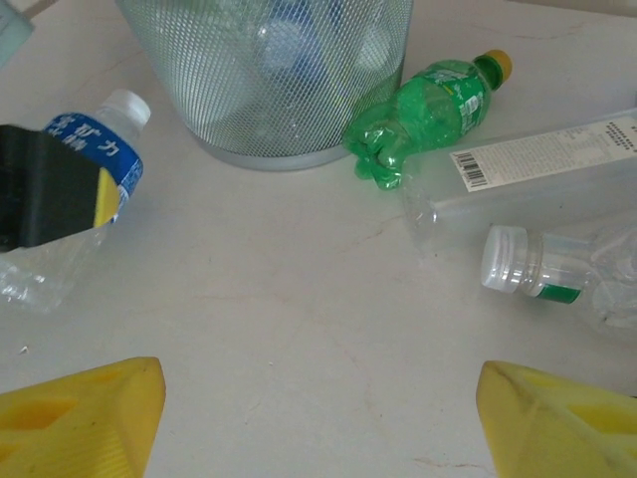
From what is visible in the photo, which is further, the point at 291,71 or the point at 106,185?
the point at 291,71

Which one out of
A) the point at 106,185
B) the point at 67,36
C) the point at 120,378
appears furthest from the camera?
the point at 67,36

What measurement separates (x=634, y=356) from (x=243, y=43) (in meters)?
0.299

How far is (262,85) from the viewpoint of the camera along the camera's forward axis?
0.262 m

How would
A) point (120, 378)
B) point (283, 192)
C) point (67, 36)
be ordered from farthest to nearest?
point (67, 36) > point (283, 192) > point (120, 378)

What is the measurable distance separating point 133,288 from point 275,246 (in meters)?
0.107

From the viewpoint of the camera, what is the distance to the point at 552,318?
245 millimetres

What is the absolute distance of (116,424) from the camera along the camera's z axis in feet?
0.242

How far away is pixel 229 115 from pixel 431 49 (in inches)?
9.51

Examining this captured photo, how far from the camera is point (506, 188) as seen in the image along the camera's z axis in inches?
9.28

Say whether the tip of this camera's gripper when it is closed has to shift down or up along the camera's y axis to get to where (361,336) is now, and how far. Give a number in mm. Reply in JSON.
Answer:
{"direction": "down", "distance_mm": 29}

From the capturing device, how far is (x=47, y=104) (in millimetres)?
415

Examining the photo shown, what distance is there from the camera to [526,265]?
221 millimetres

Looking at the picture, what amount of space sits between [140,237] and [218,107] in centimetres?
11.9

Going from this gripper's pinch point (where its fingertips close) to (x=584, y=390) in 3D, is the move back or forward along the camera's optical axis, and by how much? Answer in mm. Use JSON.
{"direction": "back", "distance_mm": 19}

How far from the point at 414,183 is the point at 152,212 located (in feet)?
0.689

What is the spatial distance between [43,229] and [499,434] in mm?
208

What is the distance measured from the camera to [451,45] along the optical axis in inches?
16.03

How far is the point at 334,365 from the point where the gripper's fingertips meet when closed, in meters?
0.155

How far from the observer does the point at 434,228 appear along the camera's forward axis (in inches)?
9.59

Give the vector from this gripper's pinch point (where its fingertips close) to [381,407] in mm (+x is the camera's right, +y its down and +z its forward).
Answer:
(37, 65, 133)

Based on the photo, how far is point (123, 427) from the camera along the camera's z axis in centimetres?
7.6

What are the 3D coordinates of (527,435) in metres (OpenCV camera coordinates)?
(0.040, 0.038, 0.074)

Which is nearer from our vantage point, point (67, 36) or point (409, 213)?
point (409, 213)

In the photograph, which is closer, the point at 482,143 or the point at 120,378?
the point at 120,378

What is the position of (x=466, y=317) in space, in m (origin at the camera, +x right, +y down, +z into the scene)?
(0.097, 0.050, 0.251)

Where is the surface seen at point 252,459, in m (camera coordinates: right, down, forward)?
(-0.036, 0.124, 0.218)
